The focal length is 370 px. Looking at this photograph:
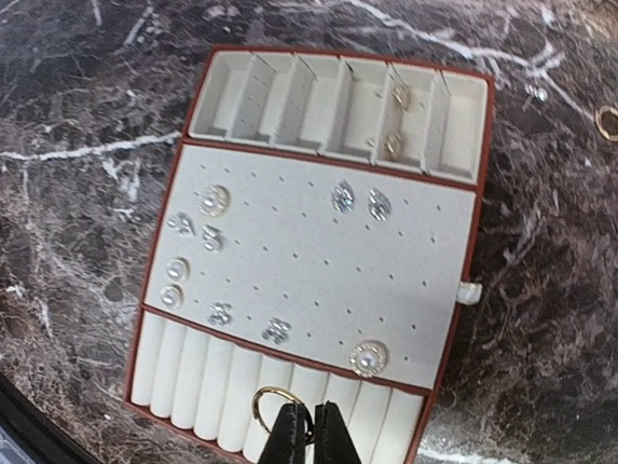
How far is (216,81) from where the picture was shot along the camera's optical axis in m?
0.190

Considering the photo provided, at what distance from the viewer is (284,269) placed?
6.50 inches

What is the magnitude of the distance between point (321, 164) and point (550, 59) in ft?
0.505

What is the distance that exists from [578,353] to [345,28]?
22.5 cm

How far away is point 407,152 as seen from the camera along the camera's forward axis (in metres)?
0.172

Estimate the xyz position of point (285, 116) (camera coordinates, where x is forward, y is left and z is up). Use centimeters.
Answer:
(17.9, 1.2, 5.8)

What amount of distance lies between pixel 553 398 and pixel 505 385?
0.100ft

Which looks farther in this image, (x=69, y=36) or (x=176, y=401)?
(x=69, y=36)

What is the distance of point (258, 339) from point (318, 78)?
13.8 centimetres

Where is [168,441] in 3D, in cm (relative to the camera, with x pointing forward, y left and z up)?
(19.0, 8.6, -12.8)

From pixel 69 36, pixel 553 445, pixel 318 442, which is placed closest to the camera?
pixel 318 442

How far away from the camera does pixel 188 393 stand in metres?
0.170

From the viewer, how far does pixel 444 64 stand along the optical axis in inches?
7.24

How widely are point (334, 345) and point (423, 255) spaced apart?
0.178ft

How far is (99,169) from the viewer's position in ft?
0.742

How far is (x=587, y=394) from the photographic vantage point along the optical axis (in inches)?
5.67

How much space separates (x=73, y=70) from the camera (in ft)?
0.823

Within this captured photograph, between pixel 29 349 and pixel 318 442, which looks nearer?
pixel 318 442

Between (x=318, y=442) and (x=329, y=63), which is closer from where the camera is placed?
(x=318, y=442)

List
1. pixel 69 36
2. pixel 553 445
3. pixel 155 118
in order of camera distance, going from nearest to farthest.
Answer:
pixel 553 445 → pixel 155 118 → pixel 69 36

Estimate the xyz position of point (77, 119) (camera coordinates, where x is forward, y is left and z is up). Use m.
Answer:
(0.240, 0.180, 0.088)

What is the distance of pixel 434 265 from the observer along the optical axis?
0.150 m

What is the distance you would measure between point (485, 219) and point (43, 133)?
33.1cm
